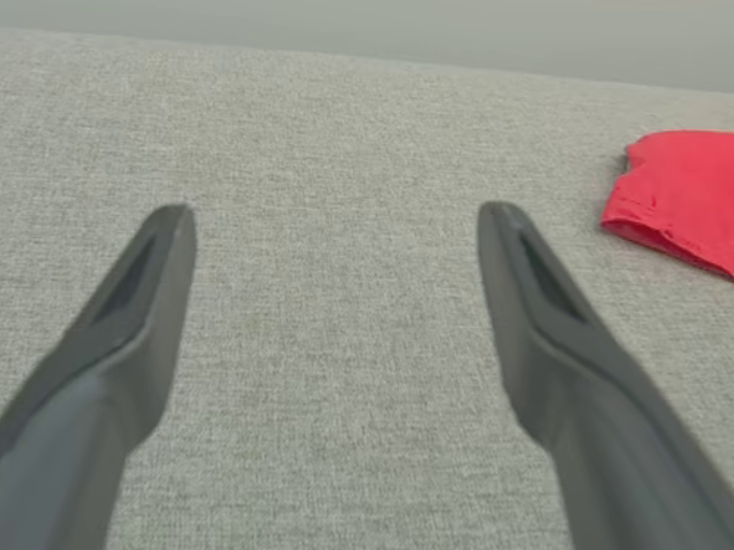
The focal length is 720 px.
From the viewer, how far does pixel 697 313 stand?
27.9 cm

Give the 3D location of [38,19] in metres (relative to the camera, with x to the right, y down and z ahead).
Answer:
(-0.289, -0.224, 0.586)

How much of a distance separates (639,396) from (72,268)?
200mm

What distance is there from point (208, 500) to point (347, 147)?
0.572 ft

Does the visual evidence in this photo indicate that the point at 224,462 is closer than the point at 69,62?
Yes

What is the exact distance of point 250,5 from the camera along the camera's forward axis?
595 millimetres

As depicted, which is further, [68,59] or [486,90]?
[486,90]

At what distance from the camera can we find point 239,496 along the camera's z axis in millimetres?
192

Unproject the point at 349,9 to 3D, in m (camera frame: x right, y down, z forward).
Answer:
(-0.015, -0.233, 0.605)

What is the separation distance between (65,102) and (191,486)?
195 millimetres

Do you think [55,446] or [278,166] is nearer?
[55,446]

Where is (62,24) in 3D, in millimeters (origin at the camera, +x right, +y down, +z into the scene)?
(-269, -221, 591)

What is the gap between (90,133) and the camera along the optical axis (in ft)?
0.941

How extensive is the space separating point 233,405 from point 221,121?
0.151 m

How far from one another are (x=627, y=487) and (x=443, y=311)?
18.2cm

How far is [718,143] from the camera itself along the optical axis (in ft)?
1.164

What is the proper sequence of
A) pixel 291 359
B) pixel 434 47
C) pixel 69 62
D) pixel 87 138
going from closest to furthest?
pixel 291 359 < pixel 87 138 < pixel 69 62 < pixel 434 47

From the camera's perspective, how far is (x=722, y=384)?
255mm

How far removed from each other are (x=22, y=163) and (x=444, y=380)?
0.177 metres

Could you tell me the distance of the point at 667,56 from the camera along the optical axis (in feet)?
2.189

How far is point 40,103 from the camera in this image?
0.978 ft

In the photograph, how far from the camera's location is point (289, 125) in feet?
1.057

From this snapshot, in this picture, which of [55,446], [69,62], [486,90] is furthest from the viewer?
[486,90]
